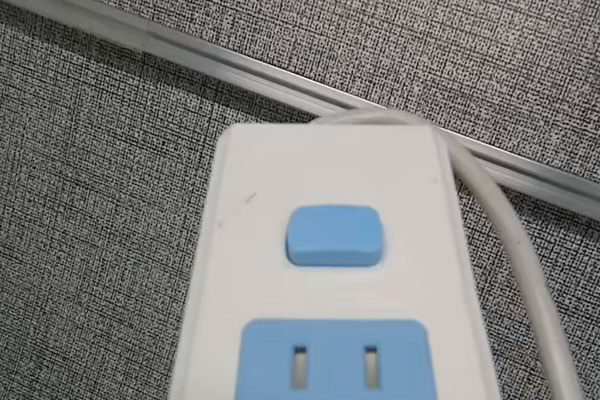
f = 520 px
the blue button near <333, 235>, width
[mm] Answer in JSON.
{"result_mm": 12}
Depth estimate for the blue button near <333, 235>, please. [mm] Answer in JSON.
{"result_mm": 101}
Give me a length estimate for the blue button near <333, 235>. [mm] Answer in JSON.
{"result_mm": 19}
